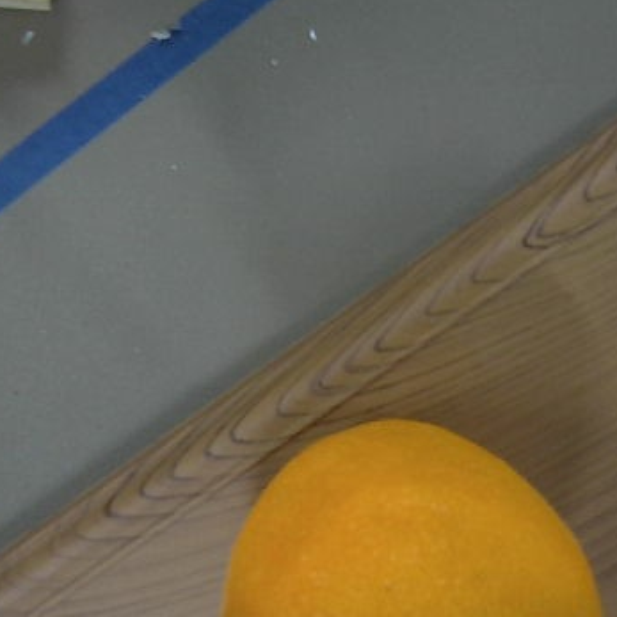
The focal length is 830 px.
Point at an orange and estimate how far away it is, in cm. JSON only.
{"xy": [393, 520], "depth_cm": 14.5}
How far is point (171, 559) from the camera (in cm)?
19.2
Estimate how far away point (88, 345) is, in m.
0.20
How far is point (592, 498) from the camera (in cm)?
19.5
